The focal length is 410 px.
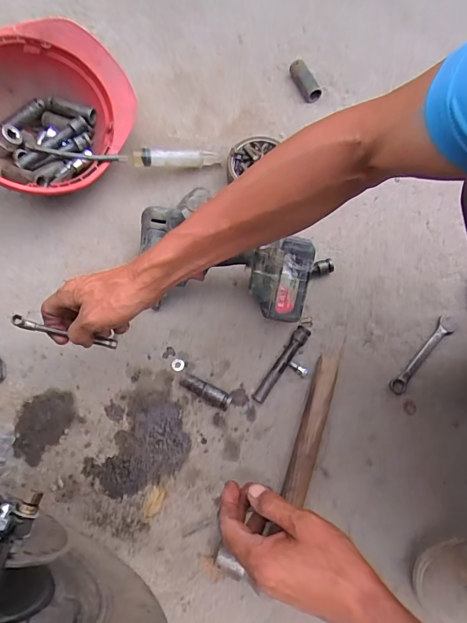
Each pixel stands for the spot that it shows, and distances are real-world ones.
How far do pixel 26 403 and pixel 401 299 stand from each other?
58.3 centimetres

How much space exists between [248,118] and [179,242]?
0.454 m

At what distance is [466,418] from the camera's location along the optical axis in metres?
0.588

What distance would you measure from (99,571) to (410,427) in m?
0.435

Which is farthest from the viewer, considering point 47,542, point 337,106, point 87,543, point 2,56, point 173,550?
point 337,106

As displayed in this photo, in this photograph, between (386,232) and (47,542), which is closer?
(47,542)

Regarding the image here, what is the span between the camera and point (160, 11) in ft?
2.495

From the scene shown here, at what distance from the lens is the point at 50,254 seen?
2.133 feet

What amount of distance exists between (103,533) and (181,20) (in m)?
0.893

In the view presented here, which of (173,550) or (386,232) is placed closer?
(173,550)

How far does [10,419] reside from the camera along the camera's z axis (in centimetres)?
57.5

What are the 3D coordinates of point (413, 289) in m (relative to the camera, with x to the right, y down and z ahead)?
(0.285, -0.035, 0.644)

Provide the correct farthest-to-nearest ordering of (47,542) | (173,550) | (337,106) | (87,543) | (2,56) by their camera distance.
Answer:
1. (337,106)
2. (2,56)
3. (173,550)
4. (87,543)
5. (47,542)

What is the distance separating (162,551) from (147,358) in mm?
256

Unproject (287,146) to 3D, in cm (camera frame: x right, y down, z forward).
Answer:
(5.0, -15.1, 37.3)

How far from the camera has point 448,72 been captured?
288 mm

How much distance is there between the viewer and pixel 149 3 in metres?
0.748

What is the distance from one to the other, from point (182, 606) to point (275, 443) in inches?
9.15

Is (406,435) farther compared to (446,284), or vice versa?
(446,284)

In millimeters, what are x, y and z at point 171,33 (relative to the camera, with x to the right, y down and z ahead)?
(-117, -526, 772)

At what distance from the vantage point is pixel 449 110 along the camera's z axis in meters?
0.278

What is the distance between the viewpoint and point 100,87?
65.5 centimetres

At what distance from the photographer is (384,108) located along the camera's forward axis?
0.348m
